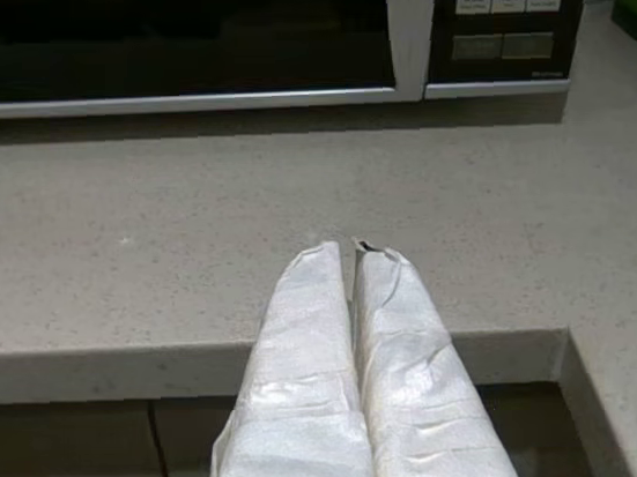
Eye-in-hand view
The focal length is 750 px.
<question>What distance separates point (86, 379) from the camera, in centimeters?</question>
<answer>36.9 centimeters.</answer>
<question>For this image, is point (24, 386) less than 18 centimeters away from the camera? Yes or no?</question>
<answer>No.</answer>
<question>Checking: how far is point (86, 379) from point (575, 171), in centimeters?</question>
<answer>32.9 centimeters.</answer>
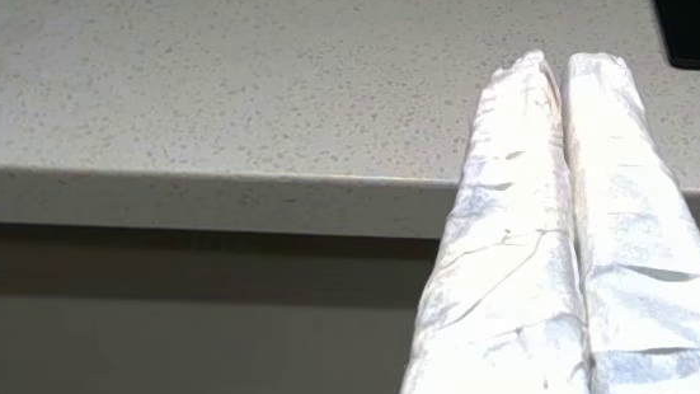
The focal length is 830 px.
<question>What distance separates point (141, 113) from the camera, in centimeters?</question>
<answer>43.8 centimeters.</answer>
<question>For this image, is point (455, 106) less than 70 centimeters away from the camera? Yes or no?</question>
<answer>Yes.</answer>
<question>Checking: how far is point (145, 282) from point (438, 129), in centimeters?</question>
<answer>19.1 centimeters.</answer>
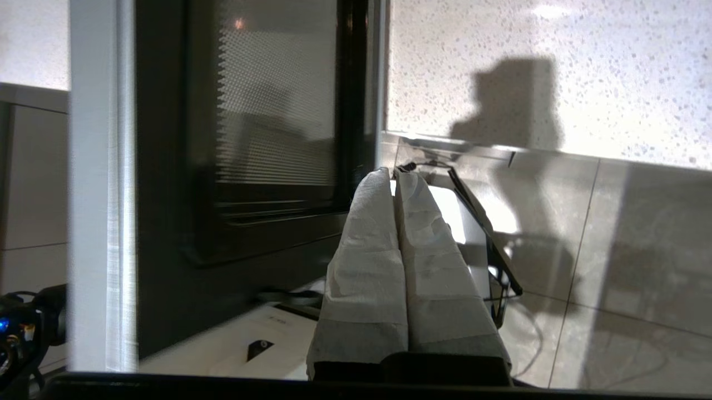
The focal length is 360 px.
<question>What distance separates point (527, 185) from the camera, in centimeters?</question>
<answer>107.2 centimeters.</answer>
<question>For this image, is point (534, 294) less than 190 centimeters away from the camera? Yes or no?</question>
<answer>Yes.</answer>
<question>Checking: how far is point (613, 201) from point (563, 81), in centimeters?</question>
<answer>86.8 centimeters.</answer>
